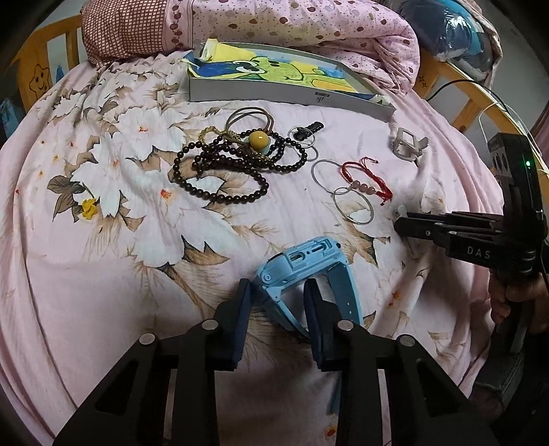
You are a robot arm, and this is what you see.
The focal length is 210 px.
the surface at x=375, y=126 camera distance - 11.2 inches
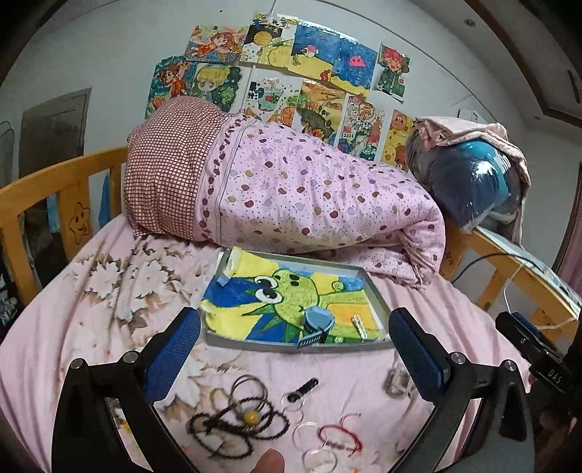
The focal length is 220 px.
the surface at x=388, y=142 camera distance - 47.2 inches
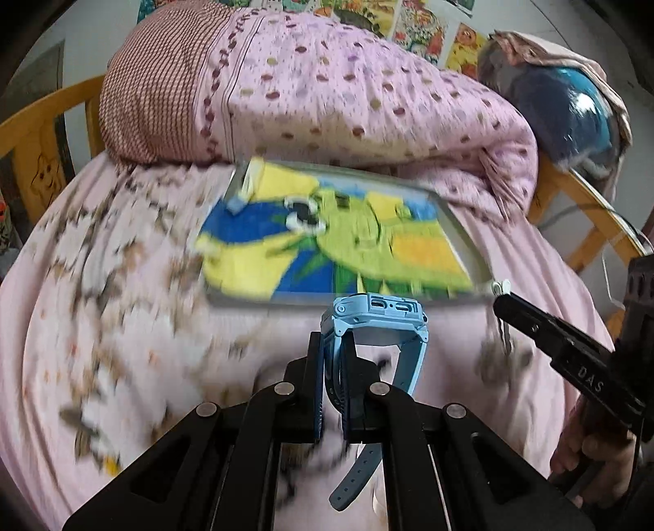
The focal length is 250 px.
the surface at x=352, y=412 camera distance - 2.5 inches
